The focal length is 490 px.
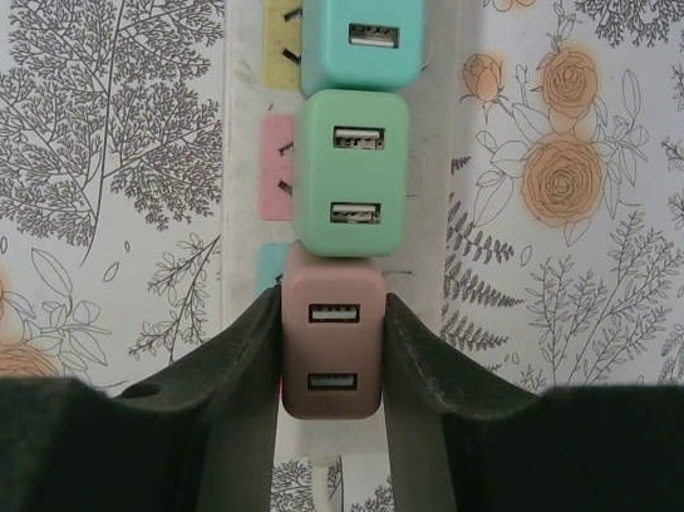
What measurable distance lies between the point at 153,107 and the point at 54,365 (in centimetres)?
10.3

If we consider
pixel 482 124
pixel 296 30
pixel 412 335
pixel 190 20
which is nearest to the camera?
pixel 412 335

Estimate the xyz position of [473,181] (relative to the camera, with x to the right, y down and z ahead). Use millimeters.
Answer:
(55, -31, 205)

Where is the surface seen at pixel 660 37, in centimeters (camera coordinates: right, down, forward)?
(13.9, -9.6, 21.1)

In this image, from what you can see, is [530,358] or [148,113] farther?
[530,358]

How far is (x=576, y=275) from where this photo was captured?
0.728ft

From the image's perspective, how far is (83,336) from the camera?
0.184m

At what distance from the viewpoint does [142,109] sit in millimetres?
176

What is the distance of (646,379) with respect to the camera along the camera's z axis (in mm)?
239

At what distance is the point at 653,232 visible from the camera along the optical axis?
0.742ft

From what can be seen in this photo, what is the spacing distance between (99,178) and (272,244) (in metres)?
0.071

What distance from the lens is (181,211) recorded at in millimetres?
184

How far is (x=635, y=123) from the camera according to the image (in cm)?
21.6

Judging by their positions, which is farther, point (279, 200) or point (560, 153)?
point (560, 153)

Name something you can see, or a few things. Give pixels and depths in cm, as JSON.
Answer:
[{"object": "brown plug", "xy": [333, 348], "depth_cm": 12.3}, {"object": "green plug", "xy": [357, 173], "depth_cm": 11.7}, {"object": "teal plug", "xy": [363, 8], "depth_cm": 11.1}]

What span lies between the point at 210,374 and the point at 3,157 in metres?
0.140

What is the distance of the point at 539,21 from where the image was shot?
0.199 metres

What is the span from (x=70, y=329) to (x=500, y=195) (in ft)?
0.584
